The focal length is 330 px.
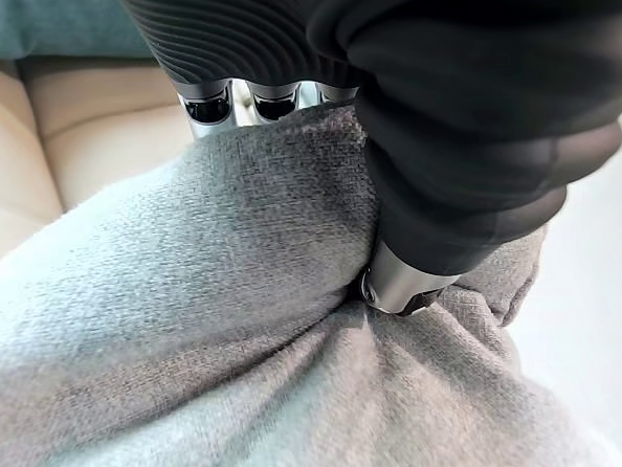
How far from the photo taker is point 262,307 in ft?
0.248

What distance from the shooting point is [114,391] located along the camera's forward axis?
0.073 m

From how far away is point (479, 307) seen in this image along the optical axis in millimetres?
102

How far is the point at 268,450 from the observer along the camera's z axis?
0.251ft

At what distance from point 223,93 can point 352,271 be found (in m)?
0.088

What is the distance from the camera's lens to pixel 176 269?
0.069 meters

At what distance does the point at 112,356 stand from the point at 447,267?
76 millimetres

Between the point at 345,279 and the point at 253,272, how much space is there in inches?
1.00

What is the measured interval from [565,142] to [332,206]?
4.2cm

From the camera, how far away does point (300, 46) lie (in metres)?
0.076

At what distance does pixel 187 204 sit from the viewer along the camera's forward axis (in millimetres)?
72

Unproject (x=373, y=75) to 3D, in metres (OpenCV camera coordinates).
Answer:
(0.011, -0.029, 0.062)

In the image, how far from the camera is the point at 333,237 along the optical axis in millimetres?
75

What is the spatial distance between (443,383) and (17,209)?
1.753 feet

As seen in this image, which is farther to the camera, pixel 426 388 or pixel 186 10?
pixel 426 388

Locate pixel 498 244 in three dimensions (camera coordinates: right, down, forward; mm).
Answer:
(36, 2, 63)

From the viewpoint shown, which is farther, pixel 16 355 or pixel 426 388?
pixel 426 388

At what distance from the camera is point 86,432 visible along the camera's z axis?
0.238 feet

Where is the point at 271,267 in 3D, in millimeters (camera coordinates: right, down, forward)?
(-9, 8, 72)

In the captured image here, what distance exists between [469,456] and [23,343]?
109mm
